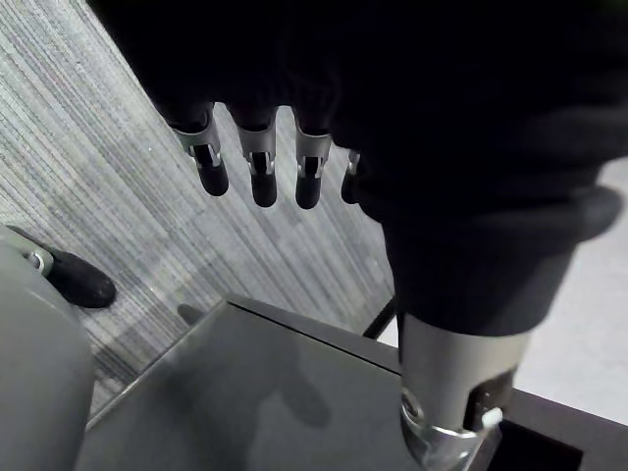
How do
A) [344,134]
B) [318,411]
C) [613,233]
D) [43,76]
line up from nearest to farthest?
[344,134], [318,411], [43,76], [613,233]

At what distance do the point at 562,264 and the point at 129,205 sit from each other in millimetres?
607

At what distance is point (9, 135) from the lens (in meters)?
0.438

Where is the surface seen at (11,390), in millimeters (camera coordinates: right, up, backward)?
(-135, -64, -127)

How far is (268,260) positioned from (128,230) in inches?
10.60

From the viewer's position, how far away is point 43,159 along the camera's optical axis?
1.512 feet

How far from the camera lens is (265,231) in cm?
66.0

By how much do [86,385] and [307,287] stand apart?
0.570 meters

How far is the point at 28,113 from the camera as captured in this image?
1.471 feet

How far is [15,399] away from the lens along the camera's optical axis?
127 mm

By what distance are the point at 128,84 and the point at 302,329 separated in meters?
0.536

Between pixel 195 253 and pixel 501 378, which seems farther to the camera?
pixel 195 253

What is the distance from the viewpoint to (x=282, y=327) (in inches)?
10.43

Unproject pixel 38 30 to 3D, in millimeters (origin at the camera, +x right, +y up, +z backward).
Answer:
(-433, 325, -445)

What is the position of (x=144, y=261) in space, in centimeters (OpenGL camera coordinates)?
(-32.0, -3.2, -53.9)

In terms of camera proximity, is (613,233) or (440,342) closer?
(440,342)

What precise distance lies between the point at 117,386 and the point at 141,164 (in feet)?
1.294

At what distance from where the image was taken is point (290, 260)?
69.8 cm

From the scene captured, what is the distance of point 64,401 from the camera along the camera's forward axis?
147mm

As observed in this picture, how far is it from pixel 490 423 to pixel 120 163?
2.011ft

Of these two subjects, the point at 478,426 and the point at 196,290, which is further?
the point at 196,290

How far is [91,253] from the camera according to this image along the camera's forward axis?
1.635 feet

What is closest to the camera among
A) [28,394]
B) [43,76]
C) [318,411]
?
[28,394]
